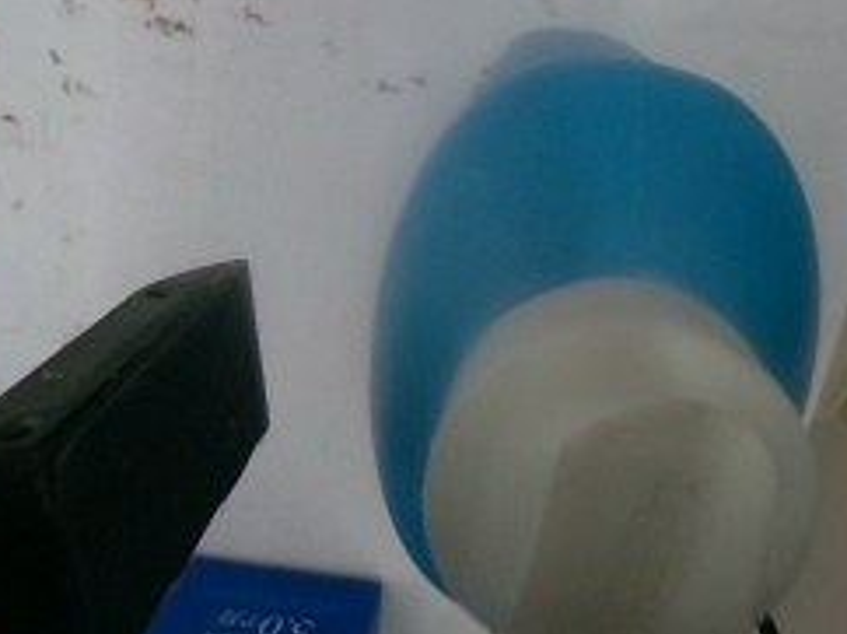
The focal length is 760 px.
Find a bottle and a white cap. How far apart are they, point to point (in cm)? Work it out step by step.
Bottle: pixel (596, 320), depth ≈ 6.2 cm
White cap: pixel (624, 471), depth ≈ 5.2 cm
Gap in the image plane ≈ 0.9 cm
Depth gap = 6.2 - 5.2 = 1.0 cm
Total distance = √(gap in the image plane² + depth gap²) = √(0.9² + 1.0²) = 1.3 cm
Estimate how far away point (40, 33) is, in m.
0.234
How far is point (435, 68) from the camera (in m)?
0.238
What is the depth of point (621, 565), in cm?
5.5
